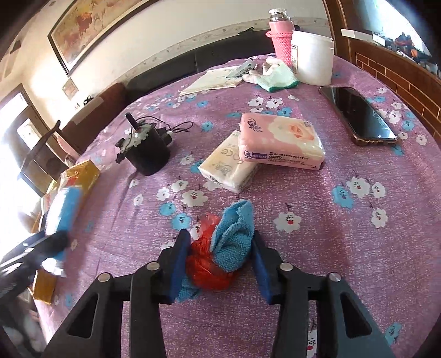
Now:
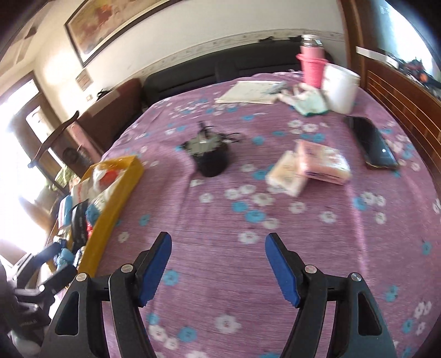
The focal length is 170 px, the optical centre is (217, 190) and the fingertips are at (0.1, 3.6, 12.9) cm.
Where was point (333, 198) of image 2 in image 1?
[298, 191]
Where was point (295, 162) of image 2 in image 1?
[237, 144]
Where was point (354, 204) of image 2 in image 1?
[333, 198]
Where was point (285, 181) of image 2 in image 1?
[220, 172]
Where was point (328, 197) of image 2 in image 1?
[290, 189]
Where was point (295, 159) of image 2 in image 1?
[237, 139]
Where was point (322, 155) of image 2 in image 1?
[275, 128]
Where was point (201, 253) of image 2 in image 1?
[123, 266]
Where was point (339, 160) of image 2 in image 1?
[306, 133]
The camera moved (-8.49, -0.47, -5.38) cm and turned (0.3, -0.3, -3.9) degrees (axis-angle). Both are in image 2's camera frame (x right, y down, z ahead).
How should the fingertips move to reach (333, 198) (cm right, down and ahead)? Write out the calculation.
Same point in image 1: (298, 191)
Lens distortion: too large to triangulate
Depth ≈ 19.0 cm
Right of the camera ≈ 15.6 cm
Down from the camera ≈ 1.2 cm
Offset = (right, down, depth) - fingertips = (15.6, 1.2, 19.0) - (0.1, 3.6, 12.9) = (15.5, -2.4, 6.1) cm
Between the fingers? no
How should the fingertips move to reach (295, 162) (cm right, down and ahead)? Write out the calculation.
Same point in image 1: (237, 144)
Lens distortion: too large to triangulate
Depth ≈ 22.2 cm
Right of the camera ≈ 11.0 cm
Down from the camera ≈ -3.9 cm
Offset = (right, down, depth) - fingertips = (11.0, -3.9, 22.2) - (0.1, 3.6, 12.9) = (10.9, -7.5, 9.3) cm
Between the fingers? no
